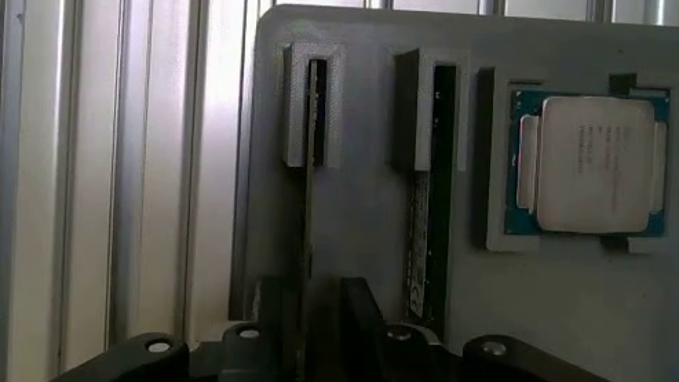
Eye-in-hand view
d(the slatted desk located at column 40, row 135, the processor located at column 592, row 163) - 18 cm
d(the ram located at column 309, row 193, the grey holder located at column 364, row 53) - 5 cm
